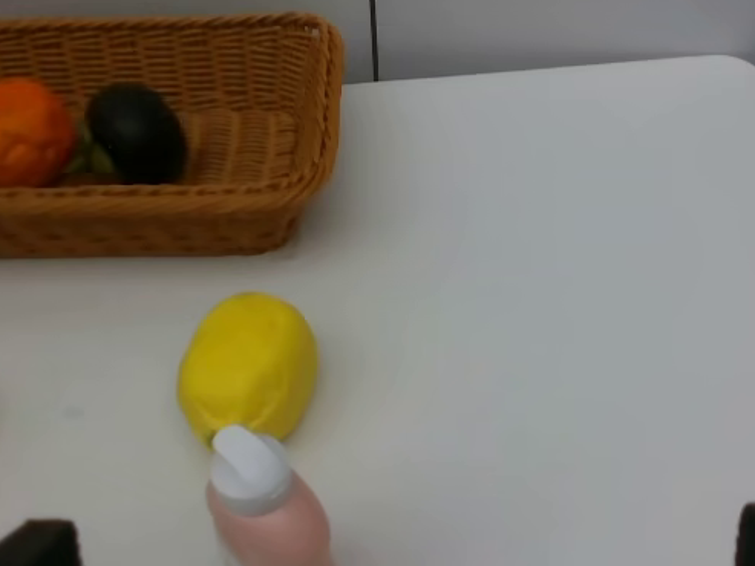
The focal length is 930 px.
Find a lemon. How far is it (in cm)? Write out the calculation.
Pixel: (247, 374)
Edge pixels: (179, 374), (318, 362)
Apparent size = √((318 − 179)² + (374 − 362)²) = 140 px
True size ≈ 6.9 cm
Distance = focal length × true size ÷ apparent size = 930 × 6.9 ÷ 140 = 45.8 cm
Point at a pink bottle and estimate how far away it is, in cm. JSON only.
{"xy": [271, 519], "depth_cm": 33.0}
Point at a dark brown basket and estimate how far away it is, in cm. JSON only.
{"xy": [250, 83], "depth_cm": 64.6}
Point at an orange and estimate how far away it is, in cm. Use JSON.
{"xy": [8, 127], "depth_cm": 54.7}
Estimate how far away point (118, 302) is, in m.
0.539
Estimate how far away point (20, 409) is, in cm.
48.9
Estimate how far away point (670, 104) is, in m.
0.653
